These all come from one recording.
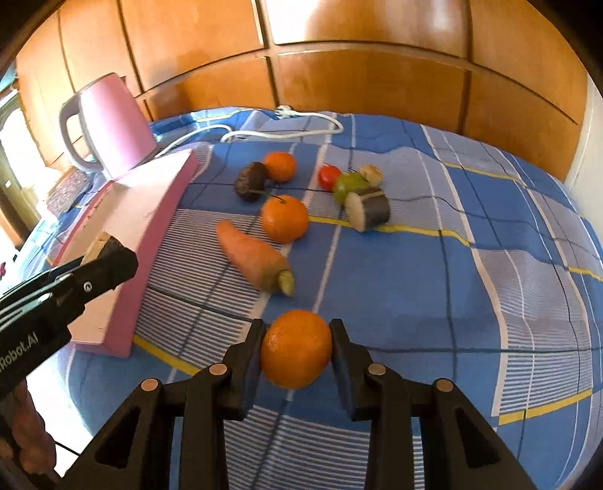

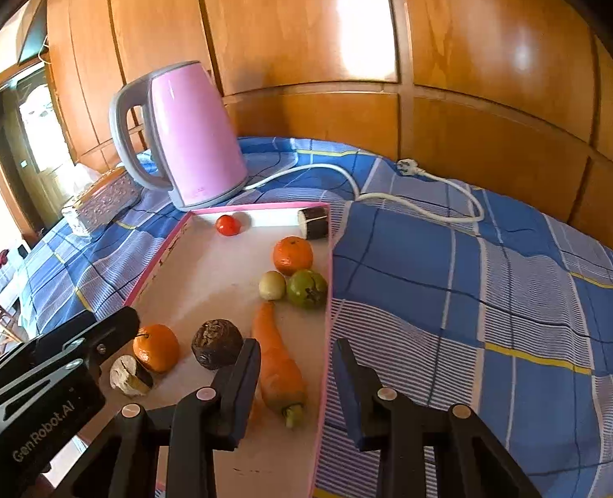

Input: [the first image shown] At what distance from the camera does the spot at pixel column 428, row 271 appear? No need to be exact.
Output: Maybe 15 centimeters.
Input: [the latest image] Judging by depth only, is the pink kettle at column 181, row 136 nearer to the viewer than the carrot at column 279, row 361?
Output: No
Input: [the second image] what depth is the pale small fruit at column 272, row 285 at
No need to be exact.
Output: Somewhere near 21 centimeters.
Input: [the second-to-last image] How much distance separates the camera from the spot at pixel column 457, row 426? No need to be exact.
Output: The depth is 4 centimeters.
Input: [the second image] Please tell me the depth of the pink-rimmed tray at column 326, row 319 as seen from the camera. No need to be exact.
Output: Close to 17 centimeters.
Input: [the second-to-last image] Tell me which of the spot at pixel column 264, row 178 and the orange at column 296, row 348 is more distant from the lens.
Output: The spot at pixel column 264, row 178 is the farther one.
